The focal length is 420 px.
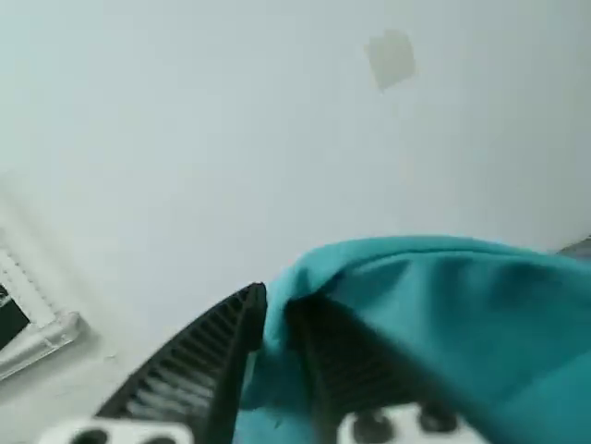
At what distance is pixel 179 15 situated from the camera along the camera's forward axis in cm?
52.2

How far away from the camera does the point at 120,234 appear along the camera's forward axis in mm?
592

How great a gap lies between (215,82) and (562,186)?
0.51 m

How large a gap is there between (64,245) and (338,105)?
1.411 ft

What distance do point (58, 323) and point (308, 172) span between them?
0.42 m

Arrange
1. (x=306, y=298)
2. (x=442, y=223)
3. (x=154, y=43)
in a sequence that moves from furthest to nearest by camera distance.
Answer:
1. (x=442, y=223)
2. (x=154, y=43)
3. (x=306, y=298)

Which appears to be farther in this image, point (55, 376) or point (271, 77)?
point (55, 376)

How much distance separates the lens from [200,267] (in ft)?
1.99

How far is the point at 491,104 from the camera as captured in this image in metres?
0.56

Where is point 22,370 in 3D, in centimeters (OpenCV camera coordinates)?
(-41.9, 22.7, 64.3)

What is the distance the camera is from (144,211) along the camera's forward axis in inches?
23.01

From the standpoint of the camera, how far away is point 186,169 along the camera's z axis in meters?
0.57

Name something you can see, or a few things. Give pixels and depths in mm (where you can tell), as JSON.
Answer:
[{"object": "pale wall", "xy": [184, 139], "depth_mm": 561}, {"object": "teal shirt", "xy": [442, 305]}]

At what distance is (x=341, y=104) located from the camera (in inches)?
21.94

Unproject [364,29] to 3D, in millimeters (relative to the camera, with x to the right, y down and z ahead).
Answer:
(89, -246, 533)

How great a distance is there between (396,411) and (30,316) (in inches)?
26.95

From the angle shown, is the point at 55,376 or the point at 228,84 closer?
the point at 228,84

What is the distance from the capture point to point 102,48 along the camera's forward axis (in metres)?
0.53
